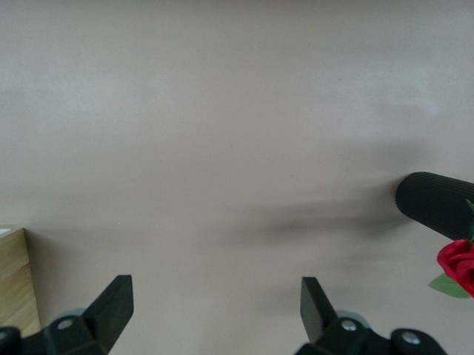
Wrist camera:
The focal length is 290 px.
To be in line with the red rose at pixel [458, 262], the fingertips should slide eight inches right.
The distance from the camera to the red rose at pixel [458, 262] comes out to ten inches.
